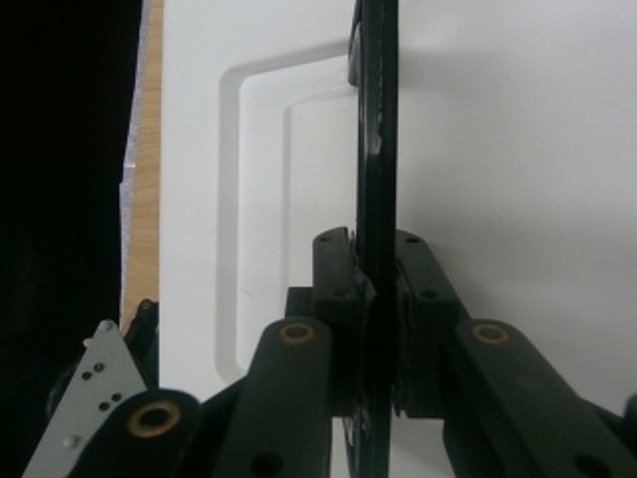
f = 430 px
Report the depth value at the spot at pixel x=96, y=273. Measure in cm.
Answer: Approx. 118 cm.
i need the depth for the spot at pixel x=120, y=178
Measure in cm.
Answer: Approx. 120 cm.
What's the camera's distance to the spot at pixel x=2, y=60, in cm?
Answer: Approx. 90 cm.
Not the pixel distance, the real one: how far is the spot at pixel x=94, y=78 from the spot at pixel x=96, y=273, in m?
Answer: Approx. 0.50 m.
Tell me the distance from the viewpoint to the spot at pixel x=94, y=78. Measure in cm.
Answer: Approx. 107 cm.
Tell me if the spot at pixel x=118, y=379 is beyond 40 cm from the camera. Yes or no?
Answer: No.
